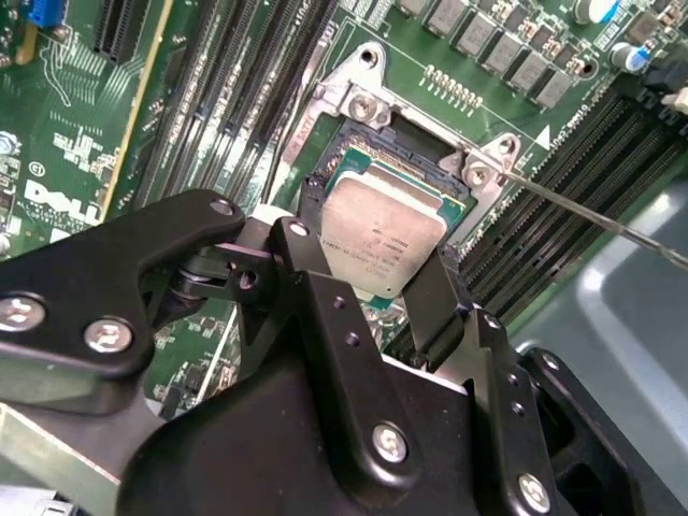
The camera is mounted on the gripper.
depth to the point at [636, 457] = 9 centimetres.
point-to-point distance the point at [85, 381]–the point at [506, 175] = 13 centimetres.
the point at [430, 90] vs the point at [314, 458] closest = The point at [314, 458].
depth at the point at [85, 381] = 6 centimetres.
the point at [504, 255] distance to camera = 17 centimetres.
